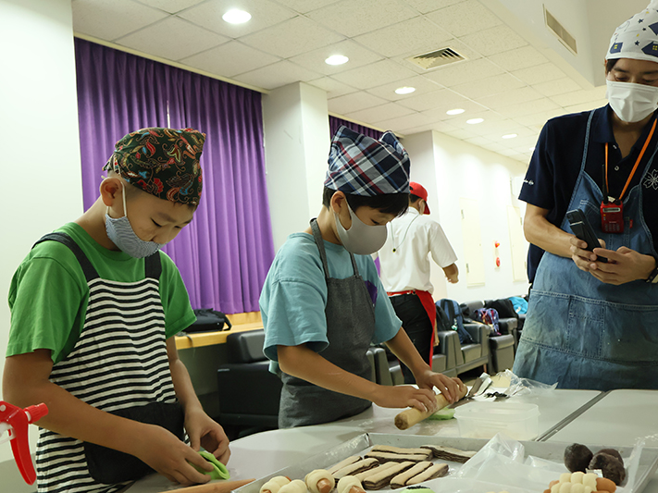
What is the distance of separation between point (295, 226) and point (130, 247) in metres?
4.32

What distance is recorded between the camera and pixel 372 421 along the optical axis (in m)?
1.39

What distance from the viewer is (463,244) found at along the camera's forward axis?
7898 mm

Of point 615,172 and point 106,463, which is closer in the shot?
point 106,463

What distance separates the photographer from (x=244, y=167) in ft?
17.8

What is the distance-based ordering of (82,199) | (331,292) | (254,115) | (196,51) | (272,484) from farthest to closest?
1. (254,115)
2. (196,51)
3. (82,199)
4. (331,292)
5. (272,484)

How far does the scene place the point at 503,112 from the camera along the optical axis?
705cm

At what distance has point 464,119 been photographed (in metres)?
7.20

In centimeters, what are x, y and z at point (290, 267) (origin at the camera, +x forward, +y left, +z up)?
(138, 9, -5)

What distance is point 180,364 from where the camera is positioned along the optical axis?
4.45ft

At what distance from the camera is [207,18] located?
157 inches

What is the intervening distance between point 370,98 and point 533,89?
1.74 meters

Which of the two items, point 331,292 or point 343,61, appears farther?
point 343,61

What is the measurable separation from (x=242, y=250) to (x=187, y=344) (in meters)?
1.49

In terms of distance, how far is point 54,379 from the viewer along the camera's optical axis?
1071 mm

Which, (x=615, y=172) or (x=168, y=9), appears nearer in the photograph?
(x=615, y=172)

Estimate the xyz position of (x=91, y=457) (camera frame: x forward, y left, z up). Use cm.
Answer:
(104, 42, -38)

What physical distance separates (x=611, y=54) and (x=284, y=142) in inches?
164

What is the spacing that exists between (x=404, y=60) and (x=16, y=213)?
130 inches

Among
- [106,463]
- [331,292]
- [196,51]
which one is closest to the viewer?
[106,463]

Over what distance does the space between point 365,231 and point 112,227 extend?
0.62 meters

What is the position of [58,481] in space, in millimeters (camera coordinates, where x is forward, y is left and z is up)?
(1040, 481, -418)

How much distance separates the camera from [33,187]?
328cm
